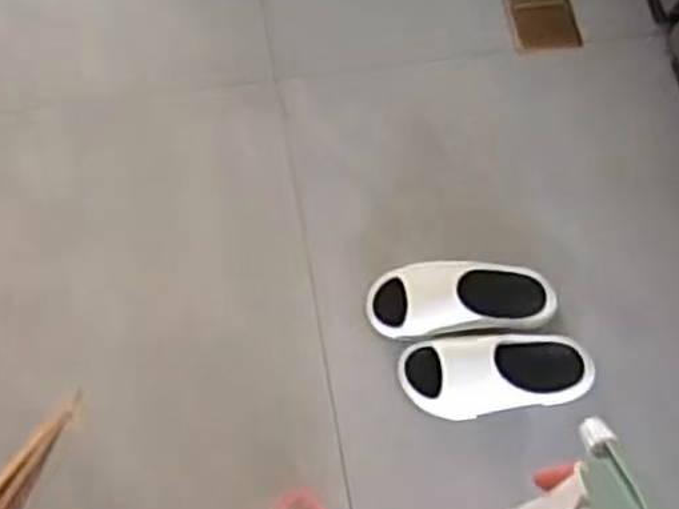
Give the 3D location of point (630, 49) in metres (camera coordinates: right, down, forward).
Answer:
(0.493, -0.349, 1.485)

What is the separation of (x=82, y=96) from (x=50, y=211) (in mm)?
212

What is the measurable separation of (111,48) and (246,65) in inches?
9.38

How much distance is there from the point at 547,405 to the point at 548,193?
1.047 feet

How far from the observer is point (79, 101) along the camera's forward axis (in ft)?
4.639

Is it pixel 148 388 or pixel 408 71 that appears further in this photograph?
pixel 408 71

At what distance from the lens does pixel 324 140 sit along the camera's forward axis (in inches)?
56.29

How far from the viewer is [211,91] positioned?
1425 mm

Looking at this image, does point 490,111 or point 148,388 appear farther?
point 490,111

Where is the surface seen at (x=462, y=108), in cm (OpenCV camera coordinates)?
(20.2, -24.2, 143.1)

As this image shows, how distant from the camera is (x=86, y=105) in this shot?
1411 mm

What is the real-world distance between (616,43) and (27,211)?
3.373 ft

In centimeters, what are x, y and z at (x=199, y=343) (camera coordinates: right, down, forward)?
(-21.1, 13.3, 130.0)

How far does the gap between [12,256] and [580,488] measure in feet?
3.627

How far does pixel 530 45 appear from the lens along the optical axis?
1483 mm

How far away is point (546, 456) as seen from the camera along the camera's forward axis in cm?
128.8

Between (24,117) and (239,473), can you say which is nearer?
(239,473)

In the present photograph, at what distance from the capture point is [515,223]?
1376 millimetres

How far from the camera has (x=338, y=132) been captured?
1.437m

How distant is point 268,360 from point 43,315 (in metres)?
0.353

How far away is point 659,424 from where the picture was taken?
1.283 m
